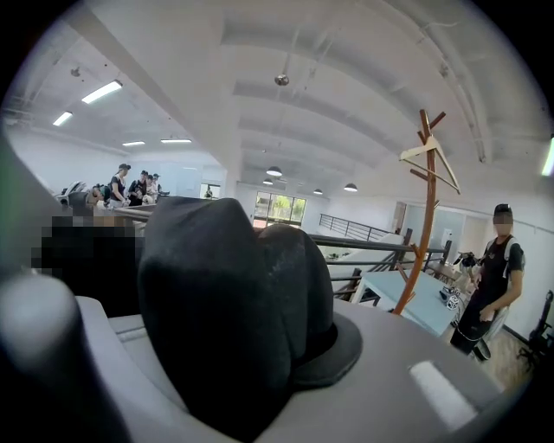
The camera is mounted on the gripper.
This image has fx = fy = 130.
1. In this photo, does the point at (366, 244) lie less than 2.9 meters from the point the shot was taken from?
yes
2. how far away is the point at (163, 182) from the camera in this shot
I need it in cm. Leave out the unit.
425.7
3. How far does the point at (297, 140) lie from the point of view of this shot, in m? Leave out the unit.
4.002
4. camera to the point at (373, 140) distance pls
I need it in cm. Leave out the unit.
297.3
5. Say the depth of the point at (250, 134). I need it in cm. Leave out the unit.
394.8
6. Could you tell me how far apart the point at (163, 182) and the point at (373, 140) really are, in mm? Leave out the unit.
7693
